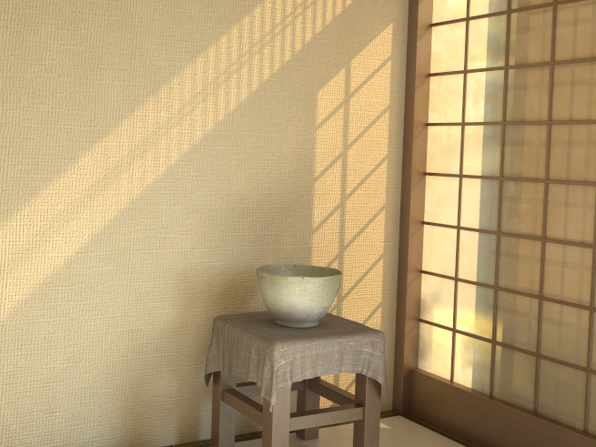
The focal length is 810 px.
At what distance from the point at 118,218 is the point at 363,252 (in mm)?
1307

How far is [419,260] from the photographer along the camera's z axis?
13.7 ft

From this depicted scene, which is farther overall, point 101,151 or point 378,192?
point 378,192

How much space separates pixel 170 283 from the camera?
11.6ft

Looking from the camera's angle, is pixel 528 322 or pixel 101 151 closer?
pixel 101 151

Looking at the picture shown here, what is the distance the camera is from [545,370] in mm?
3556

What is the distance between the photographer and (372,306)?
4150mm

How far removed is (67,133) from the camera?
322cm

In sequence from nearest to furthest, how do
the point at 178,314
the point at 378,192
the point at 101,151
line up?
the point at 101,151 → the point at 178,314 → the point at 378,192

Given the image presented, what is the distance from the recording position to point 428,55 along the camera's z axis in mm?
4096

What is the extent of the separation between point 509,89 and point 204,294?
5.42 ft

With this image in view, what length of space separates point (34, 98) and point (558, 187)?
2194 mm

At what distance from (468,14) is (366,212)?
1.07 metres

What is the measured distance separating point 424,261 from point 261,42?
1.40 metres

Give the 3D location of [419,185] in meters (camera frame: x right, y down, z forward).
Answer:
(0.61, -0.20, 4.14)

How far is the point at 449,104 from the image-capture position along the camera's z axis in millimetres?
4003

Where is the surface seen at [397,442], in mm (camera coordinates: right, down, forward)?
(448, 998, 3779)

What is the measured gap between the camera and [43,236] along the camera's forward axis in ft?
10.5

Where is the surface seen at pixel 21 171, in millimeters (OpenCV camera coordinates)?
(-1101, -205, 3138)

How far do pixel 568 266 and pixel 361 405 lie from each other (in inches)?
40.6

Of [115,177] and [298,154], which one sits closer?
[115,177]

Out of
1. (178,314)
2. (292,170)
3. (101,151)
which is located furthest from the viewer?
(292,170)

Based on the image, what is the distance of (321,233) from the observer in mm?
3941
